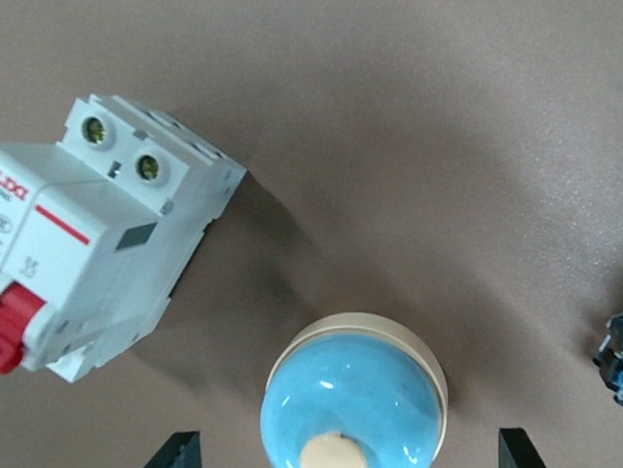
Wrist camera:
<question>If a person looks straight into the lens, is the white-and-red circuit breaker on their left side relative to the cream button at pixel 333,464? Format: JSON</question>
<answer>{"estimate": "no"}</answer>
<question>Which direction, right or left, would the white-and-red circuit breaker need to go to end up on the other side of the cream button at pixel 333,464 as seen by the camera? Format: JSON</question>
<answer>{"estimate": "right"}</answer>
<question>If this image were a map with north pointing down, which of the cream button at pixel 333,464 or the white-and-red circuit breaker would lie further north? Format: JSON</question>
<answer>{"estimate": "the cream button"}</answer>
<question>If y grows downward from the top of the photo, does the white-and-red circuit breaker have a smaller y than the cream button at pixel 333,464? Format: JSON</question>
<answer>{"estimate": "yes"}</answer>
